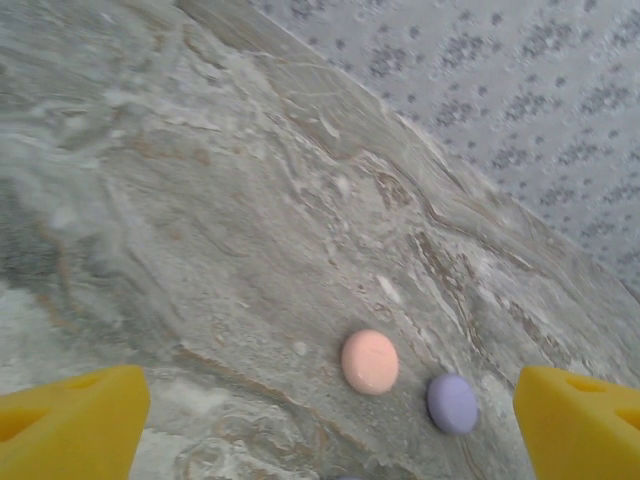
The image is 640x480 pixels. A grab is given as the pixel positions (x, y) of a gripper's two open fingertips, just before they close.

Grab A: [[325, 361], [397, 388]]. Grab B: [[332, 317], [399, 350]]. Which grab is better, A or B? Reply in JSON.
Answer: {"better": "A", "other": "slips"}

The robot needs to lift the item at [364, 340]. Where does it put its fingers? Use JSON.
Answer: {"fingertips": [[351, 320], [377, 410]]}

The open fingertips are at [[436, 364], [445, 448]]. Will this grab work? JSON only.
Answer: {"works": true}

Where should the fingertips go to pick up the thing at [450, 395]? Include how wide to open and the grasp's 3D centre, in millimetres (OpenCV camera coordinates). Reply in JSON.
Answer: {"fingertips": [[436, 363], [455, 449]], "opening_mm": 71, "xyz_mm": [106, 143, 341]}

